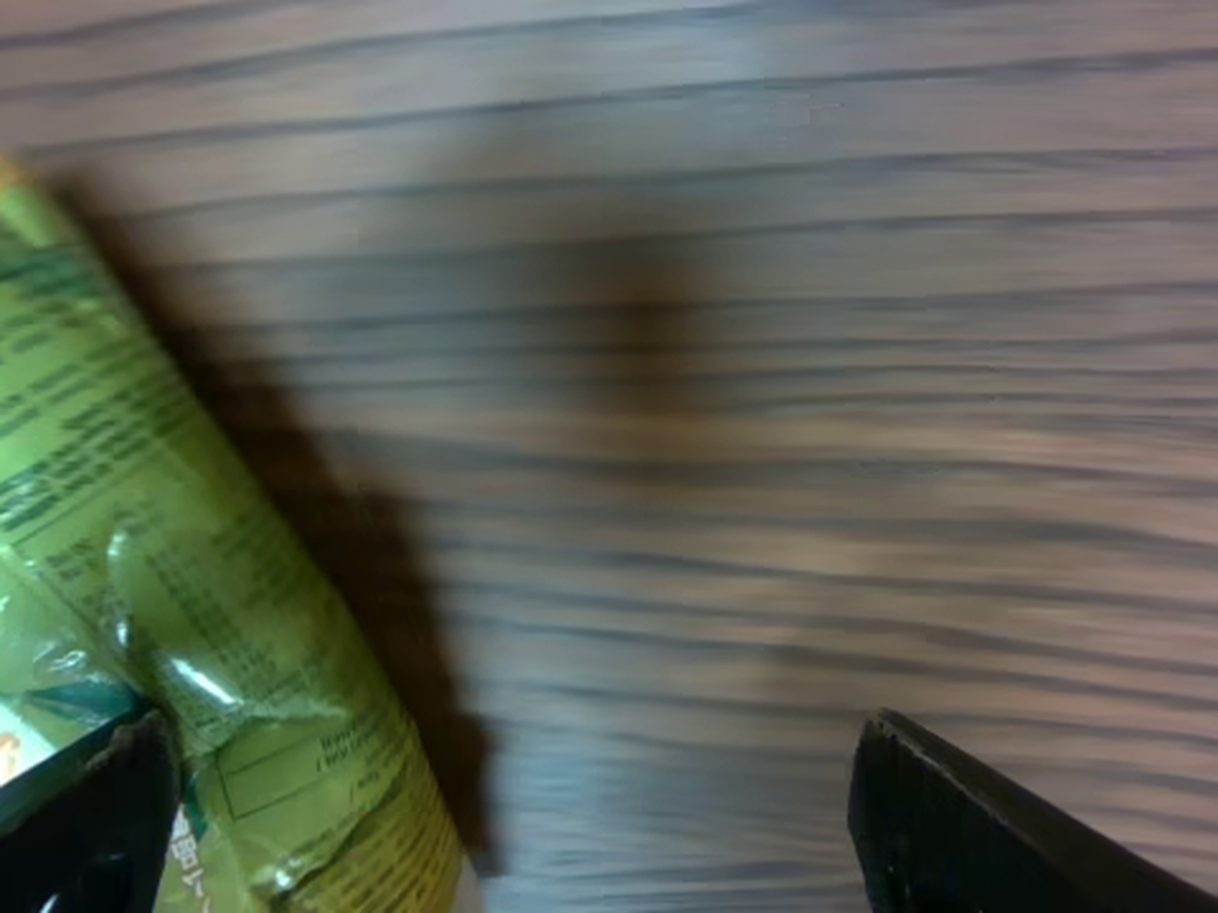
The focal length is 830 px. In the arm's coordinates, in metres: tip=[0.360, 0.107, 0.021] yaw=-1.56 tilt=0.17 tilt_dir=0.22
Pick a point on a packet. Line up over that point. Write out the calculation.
Packet: pixel (3, 549)
Spot straight below the gripper: (520, 627)
Error right in the image ≈ -0.056 m
Error up in the image ≈ 0.025 m
Image right, in the arm's axes = (cos(yaw), sin(yaw)) = (cos(-1.56), sin(-1.56)) = (0.011, -1.000)
Image up, in the arm's axes = (-sin(yaw), cos(yaw)) = (1.000, 0.011)
Move = error right × image right + error up × image up = -0.056 × (0.011, -1.000) + 0.025 × (1.000, 0.011) = (0.024, 0.056) m
Goal = tip + move = (0.360, 0.107) + (0.024, 0.056) = (0.384, 0.163) m
Distance to move = √(0.024² + 0.056²) = 0.061 m
Lined up already (within 0.02 m)? 0.061 ≥ 0.02, so no
